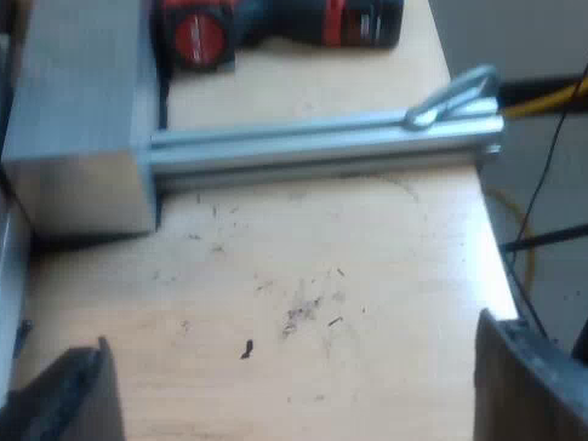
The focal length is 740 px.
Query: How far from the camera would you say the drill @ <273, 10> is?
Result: 22.9 in.
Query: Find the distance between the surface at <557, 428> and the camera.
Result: 3.6 in.
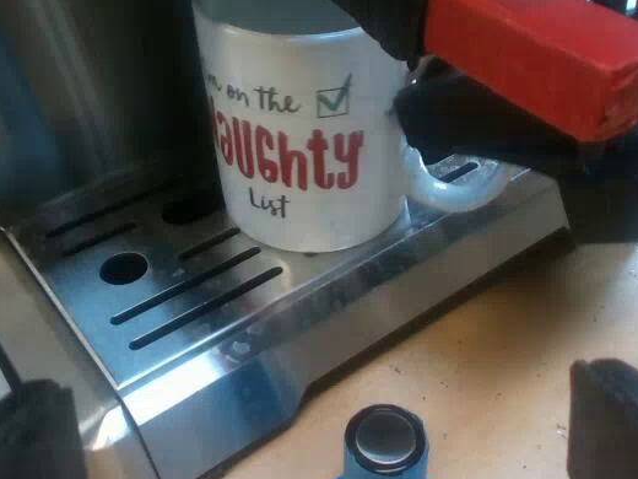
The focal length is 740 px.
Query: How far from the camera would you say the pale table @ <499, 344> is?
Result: 13.2 in.
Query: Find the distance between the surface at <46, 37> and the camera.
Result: 11.3 in.
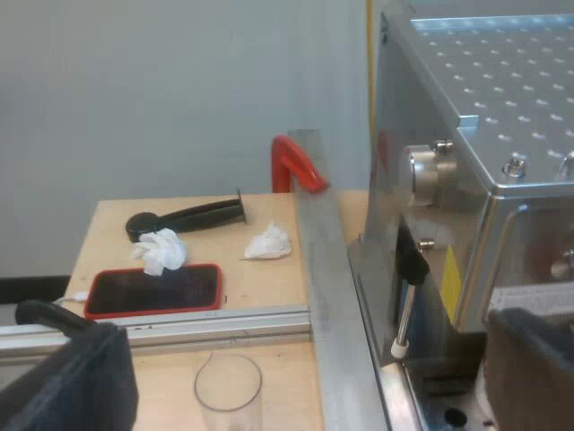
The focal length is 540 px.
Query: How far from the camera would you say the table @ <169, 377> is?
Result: 21.7 in.
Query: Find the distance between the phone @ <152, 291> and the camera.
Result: 24.6 in.
